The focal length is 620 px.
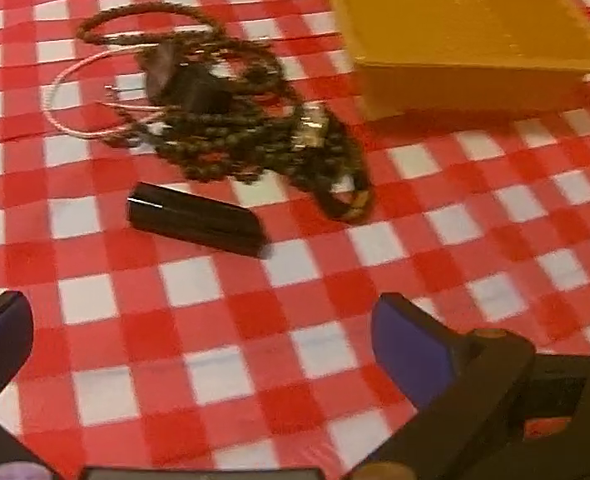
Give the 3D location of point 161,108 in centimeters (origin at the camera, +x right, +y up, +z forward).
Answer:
(-8.8, 8.6, 39.8)

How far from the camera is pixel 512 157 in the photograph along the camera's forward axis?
419 mm

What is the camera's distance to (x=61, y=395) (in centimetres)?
27.4

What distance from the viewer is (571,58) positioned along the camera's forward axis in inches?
15.80

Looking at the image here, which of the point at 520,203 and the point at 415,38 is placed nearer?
the point at 520,203

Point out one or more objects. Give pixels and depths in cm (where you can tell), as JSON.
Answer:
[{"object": "desk", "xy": [511, 206], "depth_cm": 39.1}, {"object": "black tube", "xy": [199, 220], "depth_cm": 33.1}, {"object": "yellow tray", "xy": [461, 56]}]

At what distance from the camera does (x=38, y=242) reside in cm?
32.3

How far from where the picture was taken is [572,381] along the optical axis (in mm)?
92

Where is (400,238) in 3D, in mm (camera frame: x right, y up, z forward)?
(62, 0, 364)

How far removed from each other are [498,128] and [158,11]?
0.284 meters

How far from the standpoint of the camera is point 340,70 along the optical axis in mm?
458

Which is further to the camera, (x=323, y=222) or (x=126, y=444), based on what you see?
(x=323, y=222)

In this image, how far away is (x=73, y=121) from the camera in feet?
1.255

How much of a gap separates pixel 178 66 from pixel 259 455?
24.3 centimetres

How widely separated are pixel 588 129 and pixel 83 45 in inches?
15.76

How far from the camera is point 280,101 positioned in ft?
1.393

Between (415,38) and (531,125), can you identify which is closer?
(531,125)

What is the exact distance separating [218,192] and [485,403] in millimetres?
298
